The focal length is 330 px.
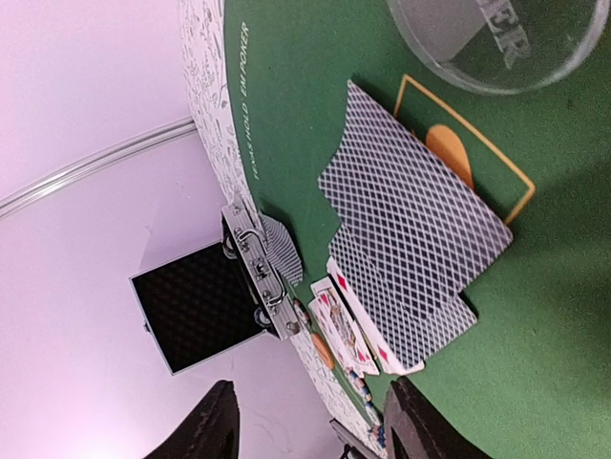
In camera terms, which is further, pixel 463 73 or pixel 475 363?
pixel 475 363

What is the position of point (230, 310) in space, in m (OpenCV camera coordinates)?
(-0.149, 0.159, 0.608)

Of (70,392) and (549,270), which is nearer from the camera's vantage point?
(549,270)

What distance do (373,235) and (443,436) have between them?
92 mm

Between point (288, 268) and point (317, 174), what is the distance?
0.496 feet

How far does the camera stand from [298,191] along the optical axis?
0.232 meters

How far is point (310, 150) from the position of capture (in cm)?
18.6

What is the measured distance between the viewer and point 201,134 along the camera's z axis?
606 millimetres

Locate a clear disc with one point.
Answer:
(496, 43)

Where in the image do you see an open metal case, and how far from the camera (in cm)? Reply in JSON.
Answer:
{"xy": [205, 306], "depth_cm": 59.7}

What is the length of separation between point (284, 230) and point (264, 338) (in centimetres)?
42.8

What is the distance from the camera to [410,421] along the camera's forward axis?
0.072 metres

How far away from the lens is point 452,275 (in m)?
0.107

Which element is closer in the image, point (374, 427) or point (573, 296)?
point (573, 296)

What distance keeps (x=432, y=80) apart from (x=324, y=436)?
71.8 centimetres

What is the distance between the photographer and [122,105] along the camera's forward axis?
534 millimetres

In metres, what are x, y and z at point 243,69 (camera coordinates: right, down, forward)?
(-0.050, -0.125, 0.232)

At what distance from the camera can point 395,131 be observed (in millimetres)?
109

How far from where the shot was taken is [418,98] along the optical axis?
3.75 inches
